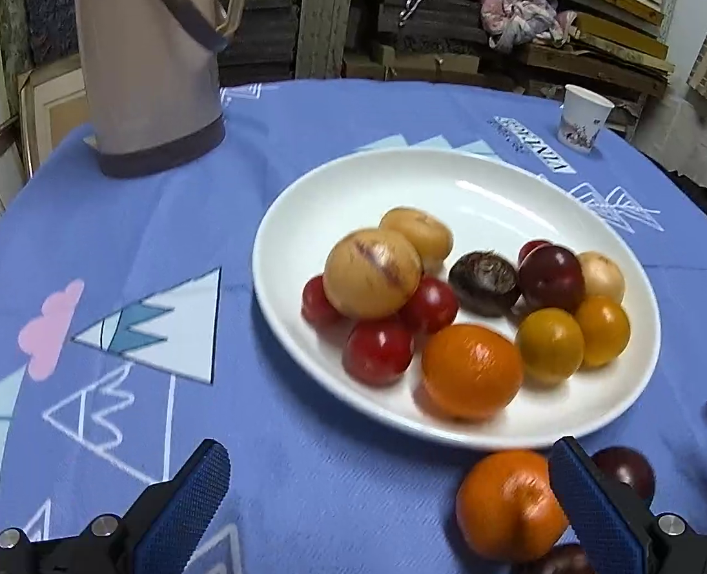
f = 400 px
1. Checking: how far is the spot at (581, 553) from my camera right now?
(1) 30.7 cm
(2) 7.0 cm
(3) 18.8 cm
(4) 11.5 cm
4
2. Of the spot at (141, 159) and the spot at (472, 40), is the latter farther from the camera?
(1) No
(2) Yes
2
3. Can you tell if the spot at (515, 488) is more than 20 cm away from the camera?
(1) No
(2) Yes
1
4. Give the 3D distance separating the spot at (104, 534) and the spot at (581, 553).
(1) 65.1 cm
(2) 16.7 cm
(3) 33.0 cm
2
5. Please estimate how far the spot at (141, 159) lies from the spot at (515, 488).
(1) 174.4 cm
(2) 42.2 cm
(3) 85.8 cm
2
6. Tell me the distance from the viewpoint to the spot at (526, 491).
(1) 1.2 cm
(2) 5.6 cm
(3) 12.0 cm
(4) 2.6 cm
3
